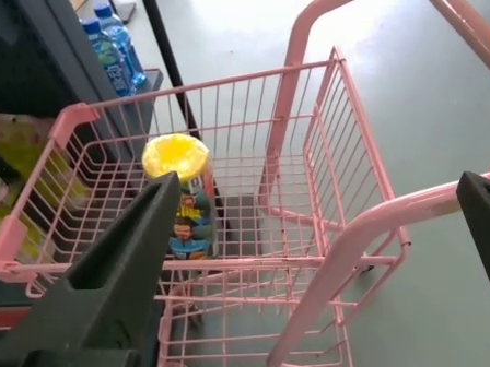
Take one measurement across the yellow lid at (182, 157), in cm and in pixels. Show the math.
Actual size ≈ 6.6 cm
Edge pixels: (144, 153), (207, 160)
Size in the image = √((207 − 144)² + (160 − 153)²) = 63 px
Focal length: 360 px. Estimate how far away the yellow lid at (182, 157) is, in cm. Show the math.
Depth = focal length × actual size / size in the image = 360 × 6.6 / 63 = 37.7 cm
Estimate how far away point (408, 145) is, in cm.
156.6
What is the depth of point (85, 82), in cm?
62.6
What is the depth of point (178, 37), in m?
2.289
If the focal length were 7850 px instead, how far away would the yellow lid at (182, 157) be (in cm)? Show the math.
Depth = focal length × actual size / size in the image = 7850 × 6.6 / 63 = 822.4 cm
